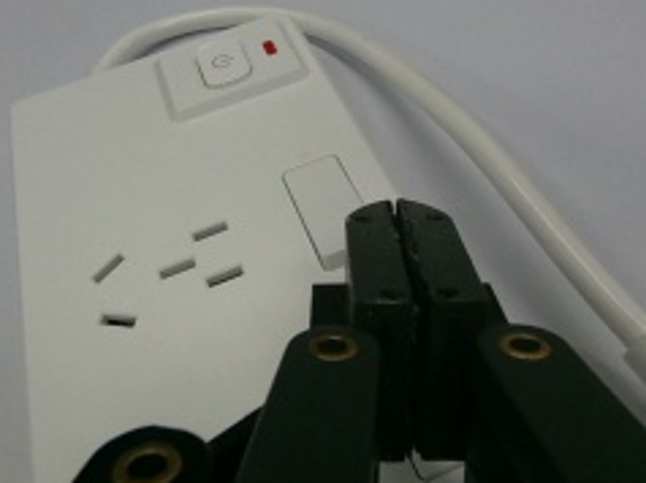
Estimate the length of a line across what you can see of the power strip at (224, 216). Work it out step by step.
Real size ≈ 8.3 cm
Edges: (26, 312), (368, 147)
Size in the image = √((368 − 26)² + (312 − 147)²) = 380 px
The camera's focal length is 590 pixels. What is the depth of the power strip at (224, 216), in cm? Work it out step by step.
Depth = focal length × real size ÷ size in the image = 590 × 8.3 ÷ 380 = 12.9 cm
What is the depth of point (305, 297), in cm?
11.8
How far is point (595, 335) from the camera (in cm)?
13.2
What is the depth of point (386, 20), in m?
0.209
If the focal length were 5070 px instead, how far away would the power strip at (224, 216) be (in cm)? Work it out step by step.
Depth = focal length × real size ÷ size in the image = 5070 × 8.3 ÷ 380 = 110.7 cm
